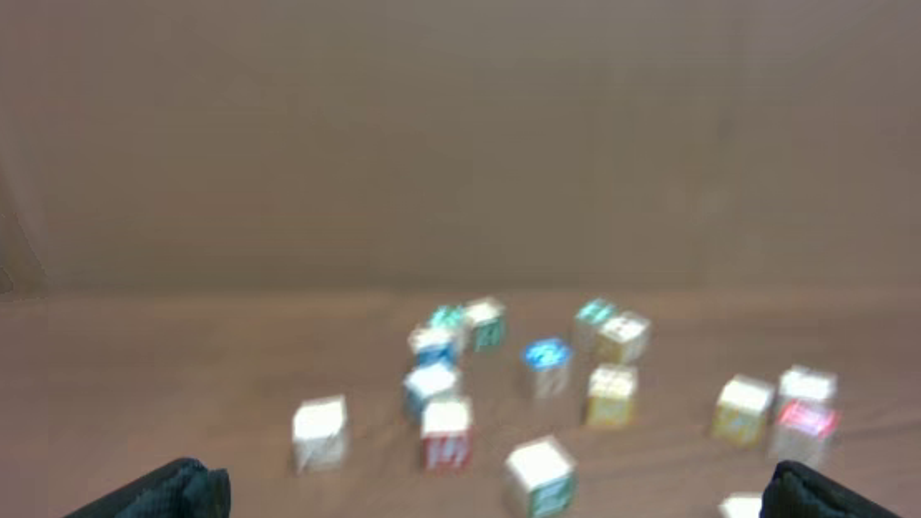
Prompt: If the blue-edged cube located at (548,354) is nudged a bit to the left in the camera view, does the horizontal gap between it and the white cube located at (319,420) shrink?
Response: Yes

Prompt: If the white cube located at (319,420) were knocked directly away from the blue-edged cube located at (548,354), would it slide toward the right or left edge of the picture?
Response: Left

